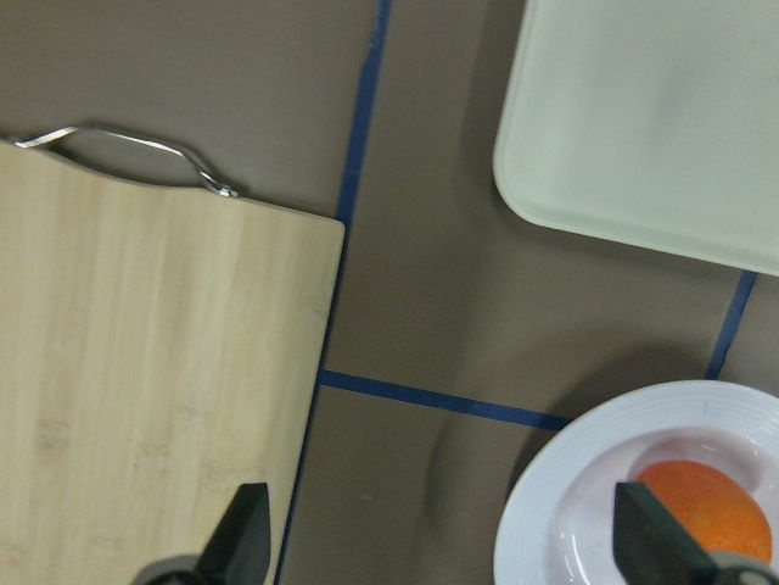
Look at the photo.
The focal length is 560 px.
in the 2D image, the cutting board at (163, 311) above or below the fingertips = above
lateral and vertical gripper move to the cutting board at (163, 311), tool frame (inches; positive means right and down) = (-5.6, -1.2)
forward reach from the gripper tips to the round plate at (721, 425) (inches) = 6.3
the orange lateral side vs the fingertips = right
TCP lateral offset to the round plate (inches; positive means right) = +6.9
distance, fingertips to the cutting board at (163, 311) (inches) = 8.5
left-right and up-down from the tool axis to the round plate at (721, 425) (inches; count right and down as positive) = (+6.9, +1.4)
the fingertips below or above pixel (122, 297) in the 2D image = below
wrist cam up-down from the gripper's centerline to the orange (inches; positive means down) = +2.7
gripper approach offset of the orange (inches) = 5.2
